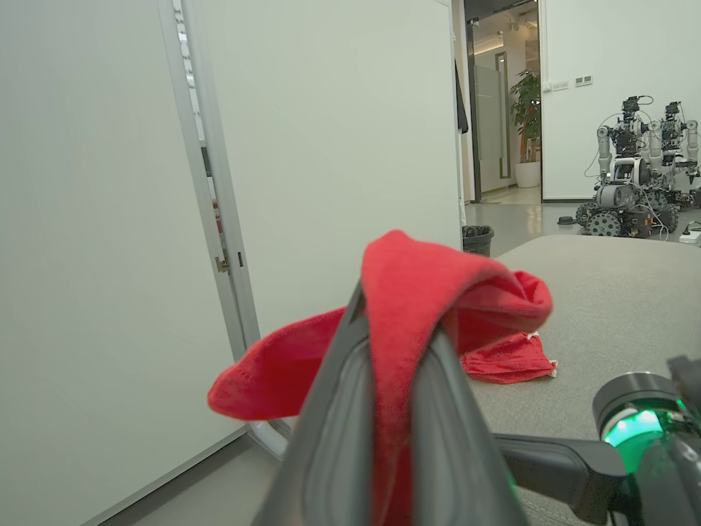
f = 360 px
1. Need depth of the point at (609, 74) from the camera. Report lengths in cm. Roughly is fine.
292
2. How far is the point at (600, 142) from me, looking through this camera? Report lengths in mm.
2376
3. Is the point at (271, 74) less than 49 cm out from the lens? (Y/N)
N
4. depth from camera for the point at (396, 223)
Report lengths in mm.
1182
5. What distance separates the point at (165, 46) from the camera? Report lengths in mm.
698
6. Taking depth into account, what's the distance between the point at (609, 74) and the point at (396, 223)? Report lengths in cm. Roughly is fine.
319
